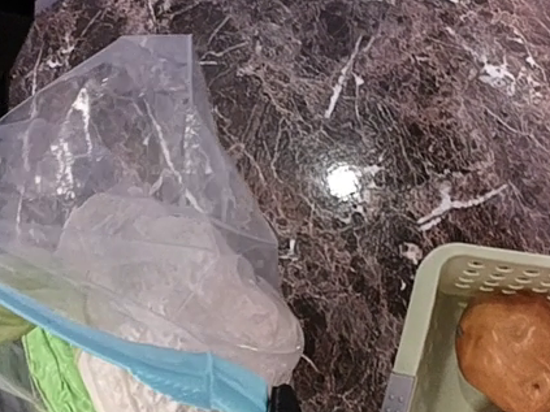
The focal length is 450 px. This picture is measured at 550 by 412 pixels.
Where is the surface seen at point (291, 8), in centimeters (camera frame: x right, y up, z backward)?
(1.6, 18.4, -38.8)

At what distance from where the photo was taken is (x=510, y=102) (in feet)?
0.984

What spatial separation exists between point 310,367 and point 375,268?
0.078 metres

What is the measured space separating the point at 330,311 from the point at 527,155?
0.583 feet

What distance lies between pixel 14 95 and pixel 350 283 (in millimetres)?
444

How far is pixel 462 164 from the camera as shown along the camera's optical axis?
296 millimetres

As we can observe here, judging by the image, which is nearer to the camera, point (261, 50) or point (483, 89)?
point (483, 89)

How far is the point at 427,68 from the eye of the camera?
32.9 cm

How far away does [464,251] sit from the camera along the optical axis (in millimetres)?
196

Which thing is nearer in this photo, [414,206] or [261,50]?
[414,206]

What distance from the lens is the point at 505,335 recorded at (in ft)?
0.666

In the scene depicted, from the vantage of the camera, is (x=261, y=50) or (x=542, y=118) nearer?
(x=542, y=118)

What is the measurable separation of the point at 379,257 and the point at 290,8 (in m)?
0.246

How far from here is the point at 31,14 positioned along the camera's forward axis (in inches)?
4.34

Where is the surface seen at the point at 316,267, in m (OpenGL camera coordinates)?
(0.028, -0.041, -0.300)

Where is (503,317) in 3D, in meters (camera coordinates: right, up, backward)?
(0.120, -0.060, -0.209)

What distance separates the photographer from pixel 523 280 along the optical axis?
0.206 metres

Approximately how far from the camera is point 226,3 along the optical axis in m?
0.414

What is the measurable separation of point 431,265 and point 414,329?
3.1 cm

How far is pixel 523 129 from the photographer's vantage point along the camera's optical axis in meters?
0.290

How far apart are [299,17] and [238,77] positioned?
0.082 meters

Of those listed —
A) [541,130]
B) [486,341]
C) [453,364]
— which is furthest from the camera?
[541,130]

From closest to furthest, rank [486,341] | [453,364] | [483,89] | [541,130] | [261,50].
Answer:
1. [486,341]
2. [453,364]
3. [541,130]
4. [483,89]
5. [261,50]
